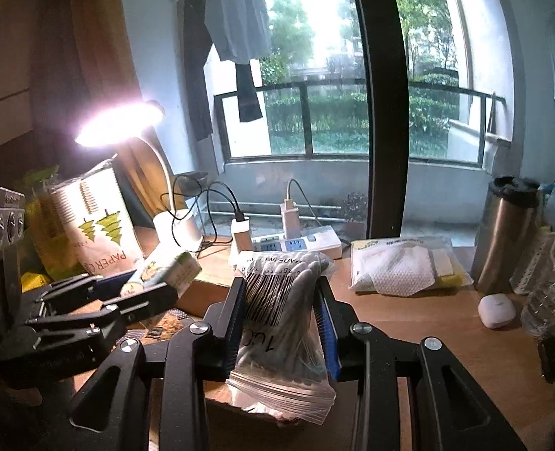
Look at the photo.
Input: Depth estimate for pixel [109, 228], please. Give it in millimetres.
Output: 358 mm.
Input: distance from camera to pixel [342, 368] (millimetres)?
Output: 66 mm.
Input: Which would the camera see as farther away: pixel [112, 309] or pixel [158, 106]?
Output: Pixel [158, 106].
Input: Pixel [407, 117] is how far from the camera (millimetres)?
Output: 340 mm.
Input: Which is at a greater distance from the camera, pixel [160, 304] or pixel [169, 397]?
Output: Pixel [160, 304].
